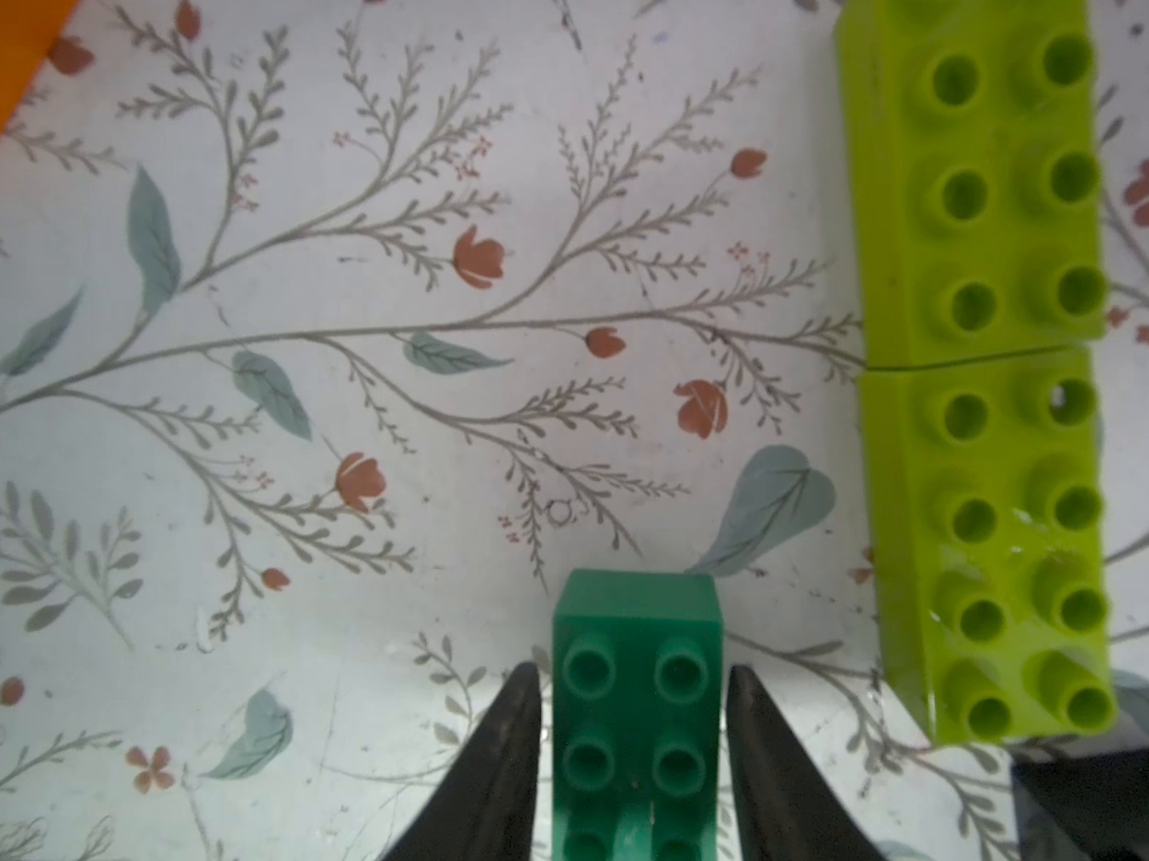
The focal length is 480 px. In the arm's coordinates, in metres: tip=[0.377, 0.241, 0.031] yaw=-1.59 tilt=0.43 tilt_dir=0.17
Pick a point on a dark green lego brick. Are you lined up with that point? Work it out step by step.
Dark green lego brick: at (636, 716)
Where the gripper would land: (637, 696)
Error right in the image ≈ 0.001 m
Error up in the image ≈ 0.005 m, ignoring height (the point only appears below the landing spot because of the viewpoint)
Image right, in the arm's axes = (cos(yaw), sin(yaw)) = (cos(-1.59), sin(-1.59)) = (-0.019, -1.000)
Image up, in the arm's axes = (-sin(yaw), cos(yaw)) = (1.000, -0.019)
Move = error right × image right + error up × image up = 0.001 × (-0.019, -1.000) + 0.005 × (1.000, -0.019) = (0.005, -0.001) m
New position = tip + move = (0.377, 0.241) + (0.005, -0.001) = (0.382, 0.240) m
Length of the move = √(0.005² + (-0.001)²) = 0.005 m
Lined up (within 0.02 m)? 0.005 < 0.02, so yes
